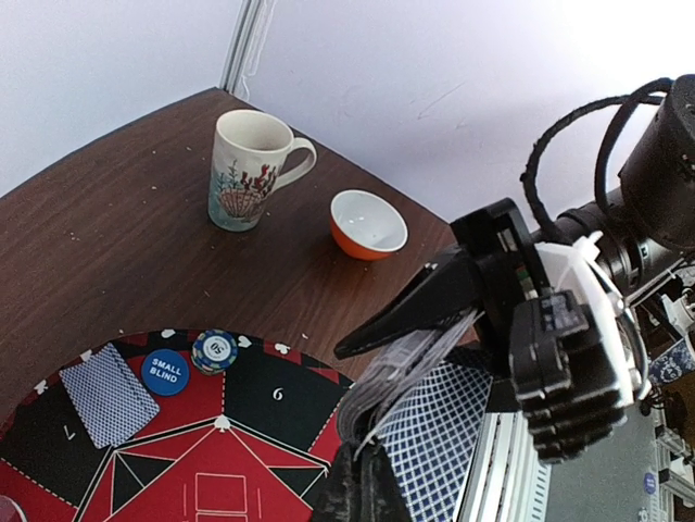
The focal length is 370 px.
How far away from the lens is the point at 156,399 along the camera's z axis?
0.30 meters

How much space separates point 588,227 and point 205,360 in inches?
12.40

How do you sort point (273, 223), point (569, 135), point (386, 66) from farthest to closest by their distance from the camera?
point (386, 66)
point (569, 135)
point (273, 223)

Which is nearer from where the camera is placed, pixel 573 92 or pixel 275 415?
pixel 275 415

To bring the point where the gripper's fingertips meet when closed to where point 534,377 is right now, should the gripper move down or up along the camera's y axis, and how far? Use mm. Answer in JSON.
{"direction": "up", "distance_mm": 29}

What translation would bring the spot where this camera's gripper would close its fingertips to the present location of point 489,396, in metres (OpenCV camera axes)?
(0.056, 0.002, 0.052)

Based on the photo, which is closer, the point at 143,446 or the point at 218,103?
the point at 143,446

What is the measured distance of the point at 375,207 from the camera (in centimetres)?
54.3

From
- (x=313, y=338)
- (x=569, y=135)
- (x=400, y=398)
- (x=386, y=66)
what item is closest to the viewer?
(x=400, y=398)

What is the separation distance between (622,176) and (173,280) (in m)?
0.42

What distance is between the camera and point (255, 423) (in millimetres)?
327

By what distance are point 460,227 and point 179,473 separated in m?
0.30

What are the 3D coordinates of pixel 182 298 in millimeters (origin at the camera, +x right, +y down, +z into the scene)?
(-195, 29, 375)

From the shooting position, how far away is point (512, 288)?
5.56 inches

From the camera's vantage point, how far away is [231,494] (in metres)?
0.27

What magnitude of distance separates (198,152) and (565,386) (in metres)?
0.59

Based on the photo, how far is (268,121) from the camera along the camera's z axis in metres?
0.42

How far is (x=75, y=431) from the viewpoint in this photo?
9.45 inches

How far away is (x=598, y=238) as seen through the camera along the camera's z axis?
148 mm

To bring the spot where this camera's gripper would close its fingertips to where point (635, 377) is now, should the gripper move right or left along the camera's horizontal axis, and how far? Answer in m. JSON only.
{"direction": "right", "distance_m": 0.076}

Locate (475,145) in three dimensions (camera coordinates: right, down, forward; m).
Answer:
(0.219, -0.238, 0.634)

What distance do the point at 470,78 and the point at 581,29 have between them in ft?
0.74

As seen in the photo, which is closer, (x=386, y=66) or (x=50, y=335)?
(x=50, y=335)

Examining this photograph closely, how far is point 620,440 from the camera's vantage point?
51.7 centimetres

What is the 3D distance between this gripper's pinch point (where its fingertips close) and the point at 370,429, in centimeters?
1.9

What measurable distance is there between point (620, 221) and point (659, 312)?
1.26m

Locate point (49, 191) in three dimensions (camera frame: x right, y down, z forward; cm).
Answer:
(-41.8, -10.9, 36.6)
